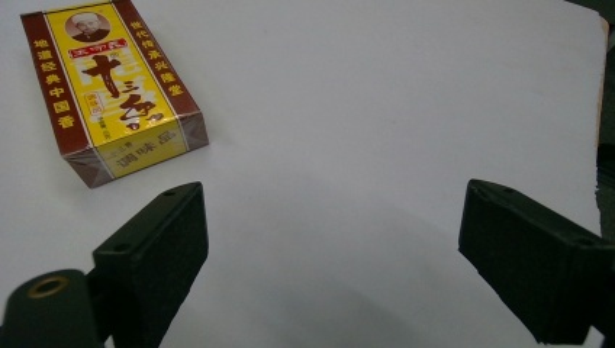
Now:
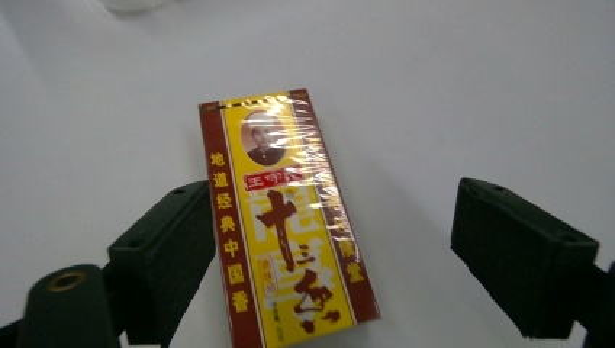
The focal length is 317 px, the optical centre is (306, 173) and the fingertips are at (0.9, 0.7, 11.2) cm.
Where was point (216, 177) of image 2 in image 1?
[40, 54]
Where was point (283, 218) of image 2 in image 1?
[108, 69]
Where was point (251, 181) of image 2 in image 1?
[76, 52]
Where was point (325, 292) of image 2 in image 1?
[149, 104]
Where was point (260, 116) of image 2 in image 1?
[84, 15]
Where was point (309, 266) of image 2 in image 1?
[133, 92]
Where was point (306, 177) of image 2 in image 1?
[129, 44]
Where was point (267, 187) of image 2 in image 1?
[92, 54]
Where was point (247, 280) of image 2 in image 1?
[73, 108]
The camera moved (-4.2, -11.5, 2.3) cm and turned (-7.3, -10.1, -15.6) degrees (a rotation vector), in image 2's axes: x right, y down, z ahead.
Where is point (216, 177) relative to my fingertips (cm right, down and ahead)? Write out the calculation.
Match in image 1: (40, 54)
Lens distortion: small
With the camera's turn undone = (40, 54) rotated by (7.3, 10.1, 15.6) degrees = (152, -36)
Shift in y = -36 - 177 = -213 px
Pixels from centre = -36 - 173 = -209 px
Depth = (focal length * move down - pixels from centre * move ahead) / shift = (317 * (-11.5) - (-209) * 2.3) / (-213) = (-3645.5 - (-480.7)) / (-213) = -3164.8 / (-213) = 14.9 cm
Right of the camera = (x - centre x) * depth / focal length = (216 - 306) * 14.9 / 317 = -4.2 cm
Down from the camera = (y - centre y) * depth / focal length = (177 - 173) * 14.9 / 317 = 0.2 cm
Offset = (right, down, depth) - fingertips = (-4.2, 0.2, 14.9) - (0.9, 0.7, 11.2) = (-5.1, -0.5, 3.7) cm
Between the fingers? no
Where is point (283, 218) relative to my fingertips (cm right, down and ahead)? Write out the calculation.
Match in image 1: (108, 69)
Lens distortion: small
With the camera's turn undone = (108, 69) rotated by (7.3, 10.1, 15.6) degrees = (208, -9)
Shift in y = -9 - 218 = -227 px
Pixels from centre = -9 - 173 = -182 px
Depth = (focal length * move down - pixels from centre * move ahead) / shift = (317 * (-11.5) - (-182) * 2.3) / (-227) = (-3645.5 - (-418.6)) / (-227) = -3226.9 / (-227) = 14.2 cm
Right of the camera = (x - centre x) * depth / focal length = (283 - 306) * 14.2 / 317 = -1.0 cm
Down from the camera = (y - centre y) * depth / focal length = (218 - 173) * 14.2 / 317 = 2.0 cm
Offset = (right, down, depth) - fingertips = (-1.0, 2.0, 14.2) - (0.9, 0.7, 11.2) = (-1.9, 1.3, 3.0) cm
Between the fingers? no
